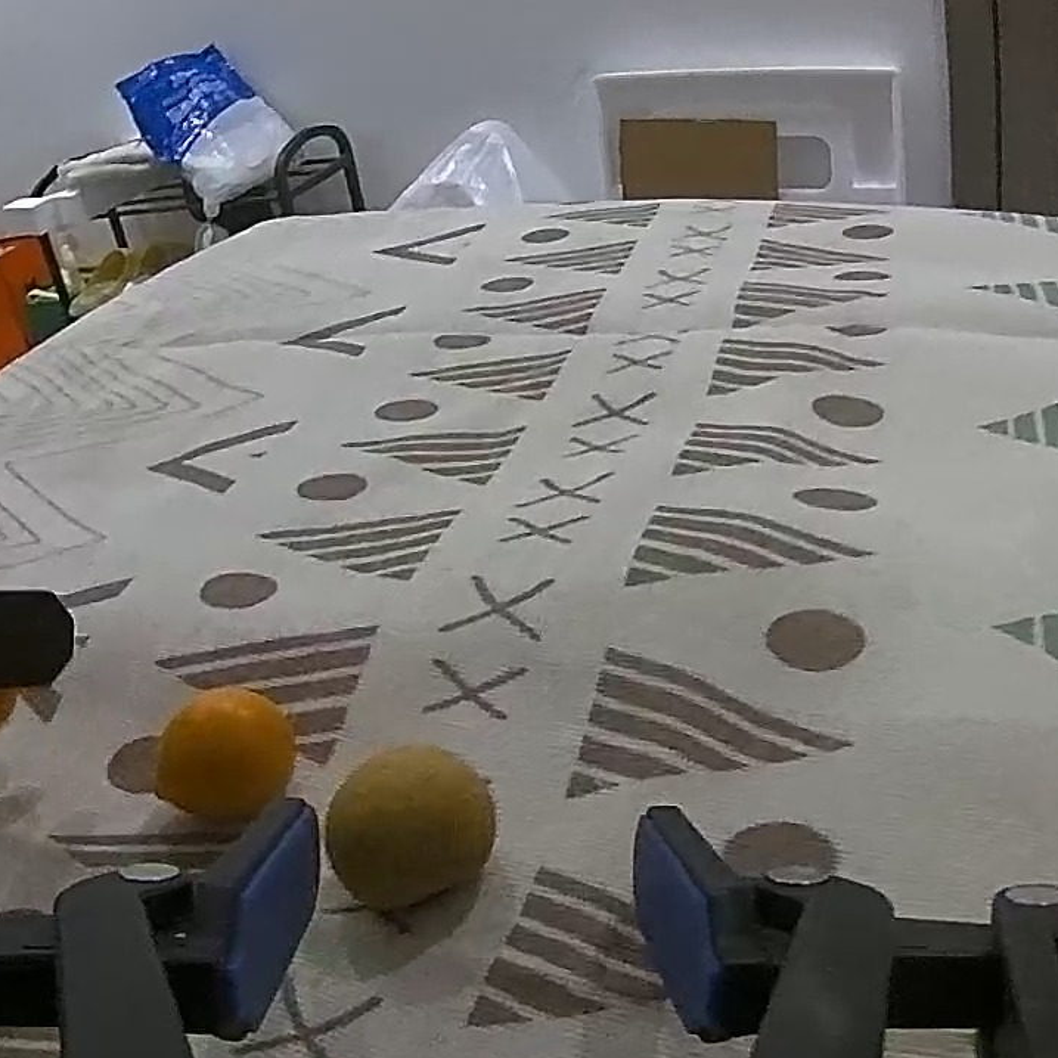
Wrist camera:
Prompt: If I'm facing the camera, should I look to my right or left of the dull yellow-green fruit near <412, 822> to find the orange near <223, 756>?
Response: right

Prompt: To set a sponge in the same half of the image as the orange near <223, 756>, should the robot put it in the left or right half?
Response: left

